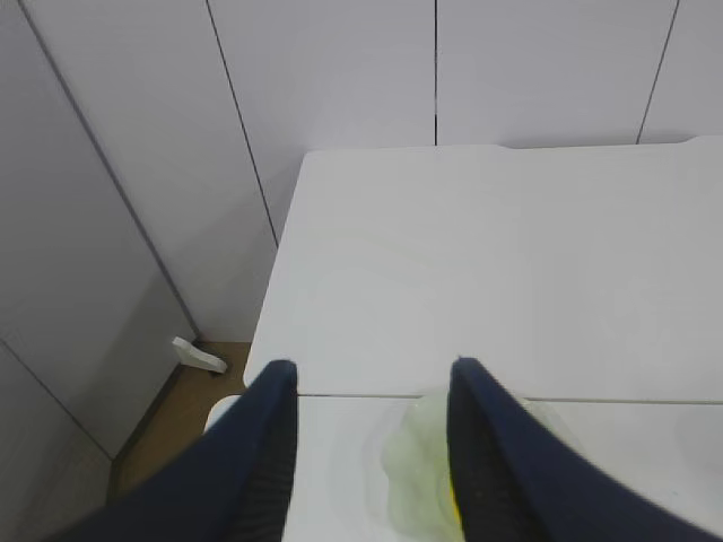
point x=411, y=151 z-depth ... 1.15 m
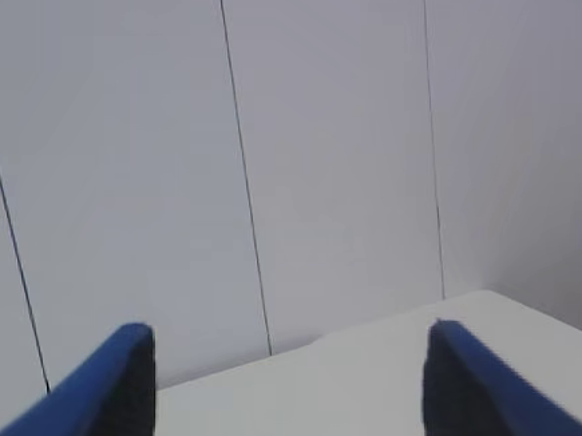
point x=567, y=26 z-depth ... 1.34 m
